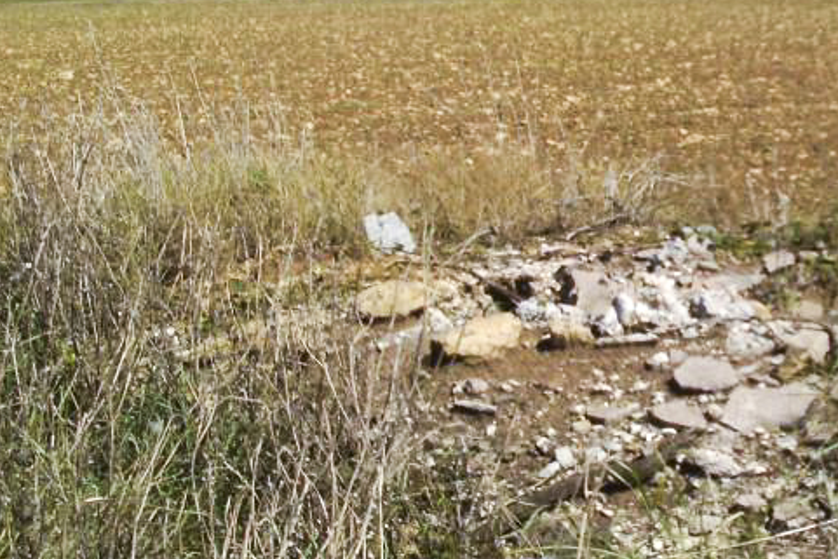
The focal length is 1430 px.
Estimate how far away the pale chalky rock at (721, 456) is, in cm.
421.5
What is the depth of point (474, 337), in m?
5.266
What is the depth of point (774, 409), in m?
4.543
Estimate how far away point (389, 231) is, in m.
6.617
